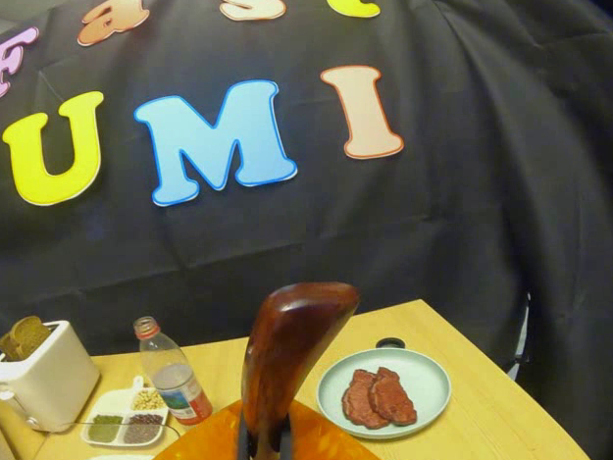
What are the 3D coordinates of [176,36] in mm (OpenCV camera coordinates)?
(-327, -639, 672)

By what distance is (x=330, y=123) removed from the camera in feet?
2.531

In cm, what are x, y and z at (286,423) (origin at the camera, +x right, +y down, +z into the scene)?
(-0.5, 8.3, 10.0)

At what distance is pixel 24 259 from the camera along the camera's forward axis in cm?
64.3

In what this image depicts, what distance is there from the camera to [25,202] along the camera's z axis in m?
0.624

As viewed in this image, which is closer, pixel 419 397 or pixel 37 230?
pixel 419 397

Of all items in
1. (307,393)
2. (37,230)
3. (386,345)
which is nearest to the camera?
(307,393)

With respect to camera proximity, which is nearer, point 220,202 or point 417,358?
point 417,358

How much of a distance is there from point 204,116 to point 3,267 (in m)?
0.800

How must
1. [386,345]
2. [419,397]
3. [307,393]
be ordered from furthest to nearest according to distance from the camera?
[386,345] → [307,393] → [419,397]

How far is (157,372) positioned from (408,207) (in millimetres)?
730

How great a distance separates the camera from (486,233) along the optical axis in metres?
0.790

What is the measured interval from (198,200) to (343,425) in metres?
0.631

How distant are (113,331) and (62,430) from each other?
0.433 meters

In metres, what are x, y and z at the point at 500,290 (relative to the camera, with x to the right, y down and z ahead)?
(0.584, 0.177, 0.790)

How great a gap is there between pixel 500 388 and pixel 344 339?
0.338 m

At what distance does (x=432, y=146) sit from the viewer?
810mm

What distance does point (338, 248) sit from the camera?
31.85 inches

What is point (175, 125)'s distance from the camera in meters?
0.705

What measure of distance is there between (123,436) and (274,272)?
0.559 meters

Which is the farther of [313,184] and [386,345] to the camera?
[313,184]

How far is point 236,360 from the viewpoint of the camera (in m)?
0.585

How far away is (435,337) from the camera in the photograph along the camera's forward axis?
0.546 m
